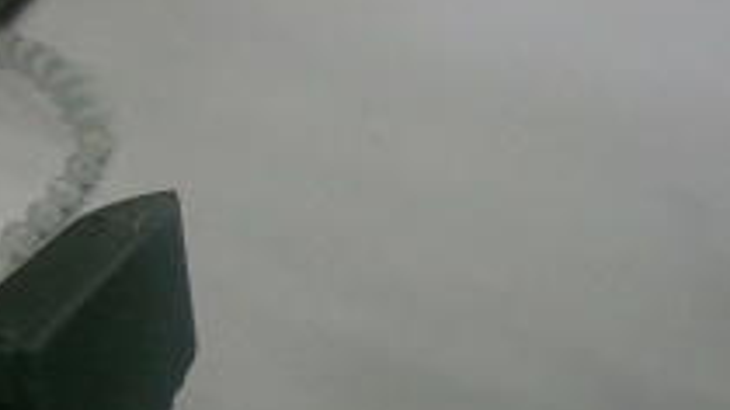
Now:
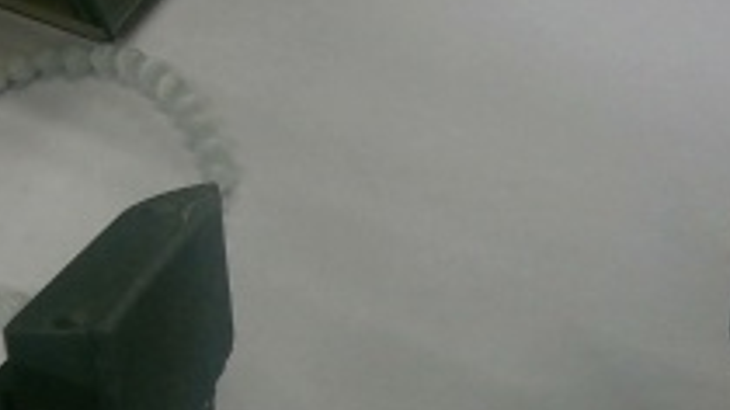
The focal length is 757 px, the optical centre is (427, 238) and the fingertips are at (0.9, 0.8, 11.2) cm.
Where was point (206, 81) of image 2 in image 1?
[86, 59]
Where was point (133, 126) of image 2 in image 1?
[13, 105]
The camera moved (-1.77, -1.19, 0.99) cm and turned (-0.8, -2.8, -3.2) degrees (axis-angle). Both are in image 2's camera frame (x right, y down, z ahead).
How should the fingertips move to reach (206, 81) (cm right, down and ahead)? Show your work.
In image 1: (86, 59)
Lens distortion: small
Without the rotation = (86, 59) rotated by (0.8, 2.8, 3.2) degrees = (139, 34)
Parallax in x = 139 - 206 = -67 px
Pixels from centre = 139 - 427 = -288 px
Depth = (focal length × move right - pixels from centre × move ahead) / parallax = (757 × (-1.77) - (-288) × 0.99) / (-67) = (-1339.89 - (-285.12)) / (-67) = -1054.77 / (-67) = 15.7 cm
Right of the camera = (x - centre x) × depth / focal length = (206 - 427) × 15.7 / 757 = -4.6 cm
Down from the camera = (y - centre y) × depth / focal length = (81 - 238) × 15.7 / 757 = -3.3 cm
Offset = (right, down, depth) - fingertips = (-4.6, -3.3, 15.7) - (0.9, 0.8, 11.2) = (-5.5, -4.1, 4.5) cm
Between the fingers? no
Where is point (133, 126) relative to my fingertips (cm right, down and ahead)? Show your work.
In image 1: (13, 105)
Lens distortion: small
Without the rotation = (13, 105) rotated by (0.8, 2.8, 3.2) degrees = (67, 76)
Parallax in x = 67 - 133 = -66 px
Pixels from centre = 67 - 427 = -360 px
Depth = (focal length × move right - pixels from centre × move ahead) / parallax = (757 × (-1.77) - (-360) × 0.99) / (-66) = (-1339.89 - (-356.4)) / (-66) = -983.49 / (-66) = 14.9 cm
Right of the camera = (x - centre x) × depth / focal length = (133 - 427) × 14.9 / 757 = -5.8 cm
Down from the camera = (y - centre y) × depth / focal length = (126 - 238) × 14.9 / 757 = -2.2 cm
Offset = (right, down, depth) - fingertips = (-5.8, -2.2, 14.9) - (0.9, 0.8, 11.2) = (-6.7, -3.0, 3.7) cm
Between the fingers? no
